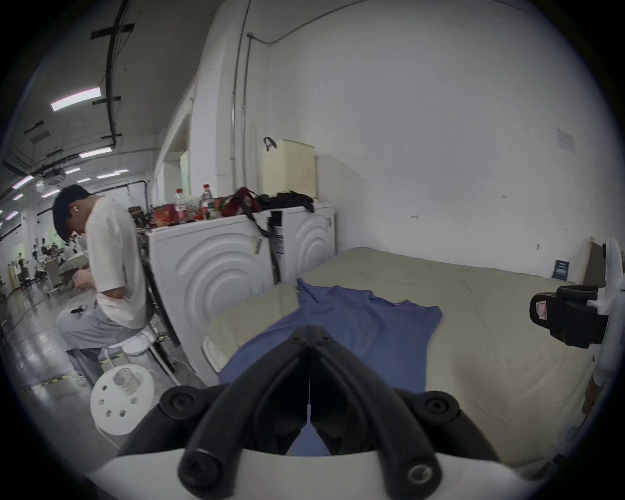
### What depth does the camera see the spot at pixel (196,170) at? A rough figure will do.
1.69 m

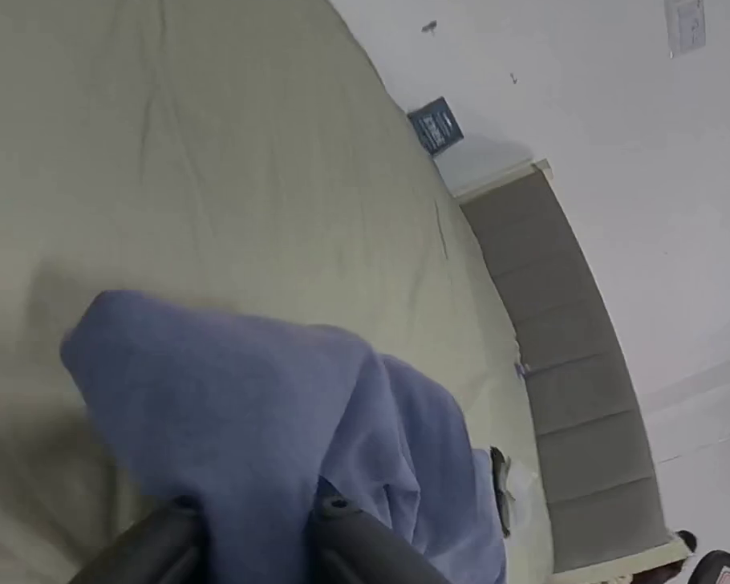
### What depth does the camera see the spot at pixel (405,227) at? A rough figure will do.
0.63 m

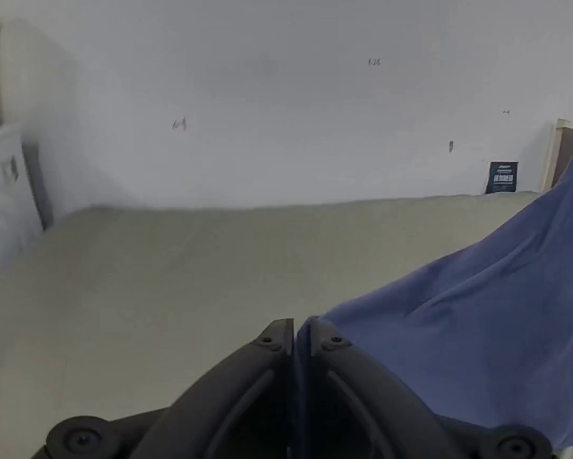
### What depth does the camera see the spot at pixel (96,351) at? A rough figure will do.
0.42 m

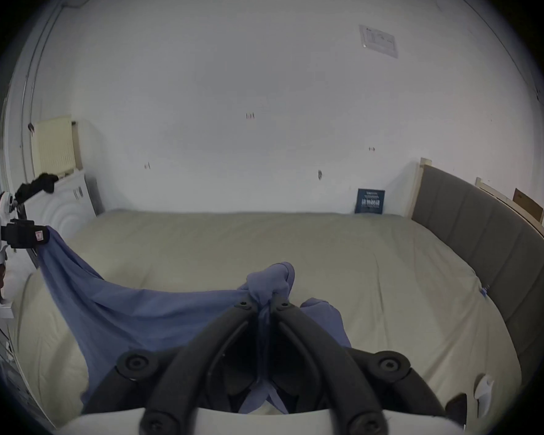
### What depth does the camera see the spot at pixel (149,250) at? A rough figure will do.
0.56 m

